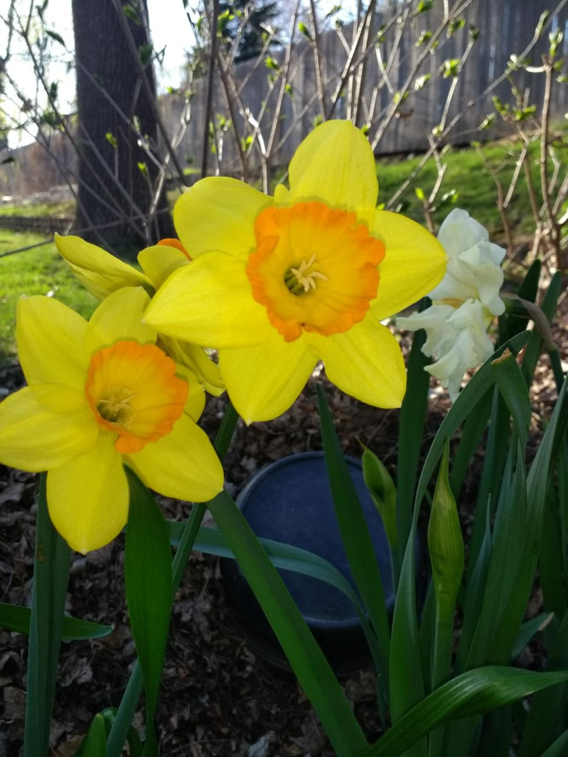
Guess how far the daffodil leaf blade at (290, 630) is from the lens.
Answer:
~320 millimetres
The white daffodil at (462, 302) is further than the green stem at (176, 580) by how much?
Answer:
~89 millimetres
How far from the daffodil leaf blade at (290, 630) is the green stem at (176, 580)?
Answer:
~52 millimetres
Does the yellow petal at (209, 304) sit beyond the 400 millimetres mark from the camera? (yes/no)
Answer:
no
